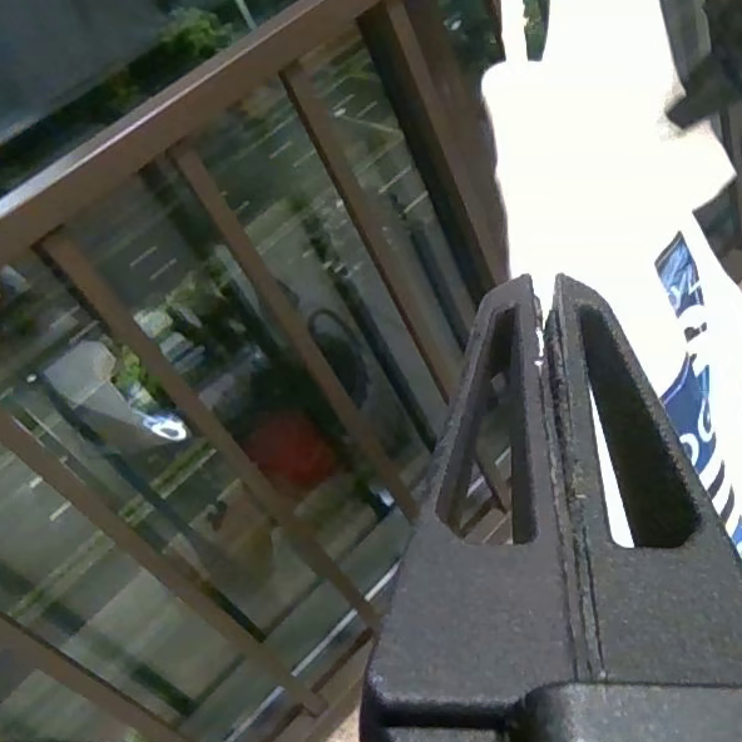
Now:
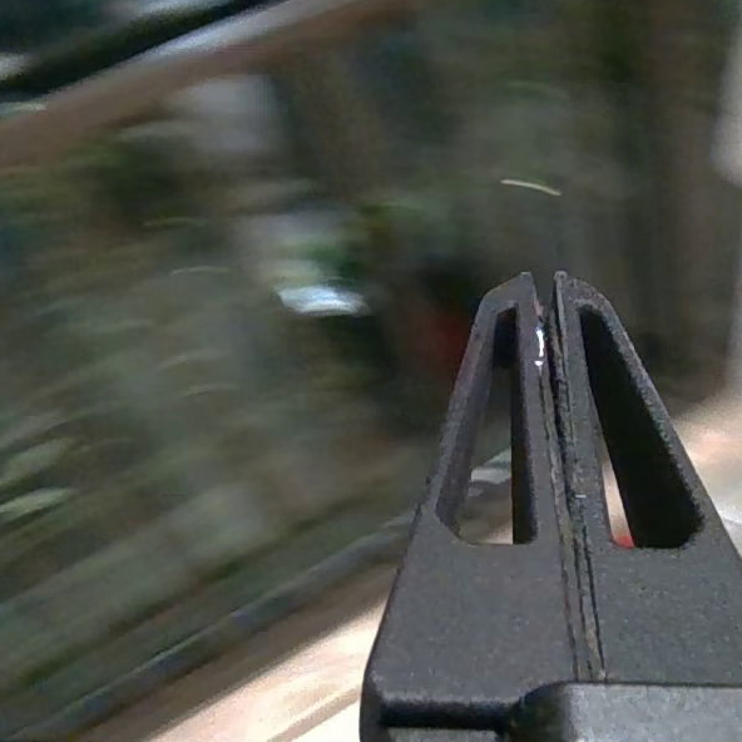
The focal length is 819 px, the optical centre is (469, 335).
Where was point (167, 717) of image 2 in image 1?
out of view
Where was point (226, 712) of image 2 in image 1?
out of view
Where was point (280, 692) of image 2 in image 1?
out of view
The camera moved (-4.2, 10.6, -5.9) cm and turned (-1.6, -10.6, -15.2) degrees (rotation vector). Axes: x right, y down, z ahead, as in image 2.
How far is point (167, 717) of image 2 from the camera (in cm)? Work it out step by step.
Same point in image 1: out of view, so can't triangulate
Depth ~ 106.7 cm
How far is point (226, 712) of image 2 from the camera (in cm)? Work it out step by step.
Same point in image 1: out of view, so can't triangulate
Depth ~ 106.1 cm
